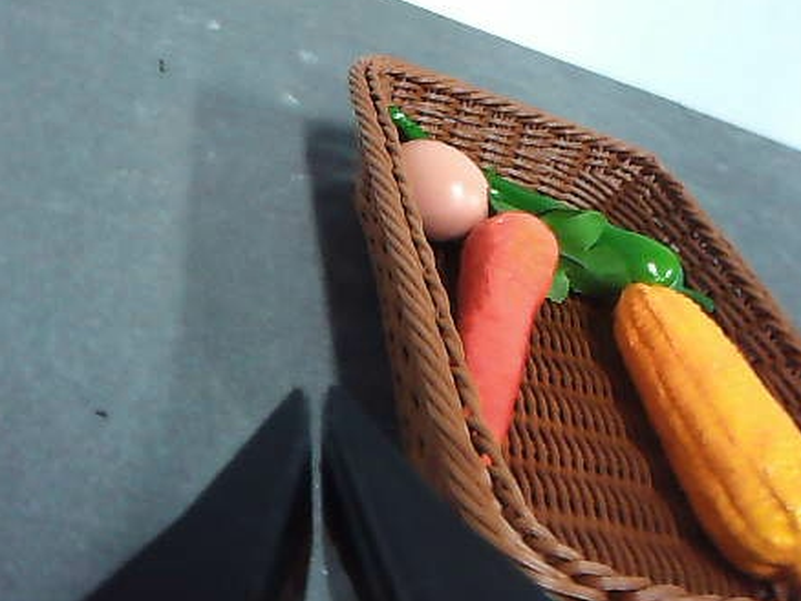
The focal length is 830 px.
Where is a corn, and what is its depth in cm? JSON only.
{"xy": [772, 503], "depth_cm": 27.3}
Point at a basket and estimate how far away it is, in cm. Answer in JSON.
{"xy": [578, 497], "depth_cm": 29.3}
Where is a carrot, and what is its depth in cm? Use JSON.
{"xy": [509, 251], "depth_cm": 33.9}
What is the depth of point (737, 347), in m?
0.367
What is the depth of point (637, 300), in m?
0.359
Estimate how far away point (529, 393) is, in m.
0.331
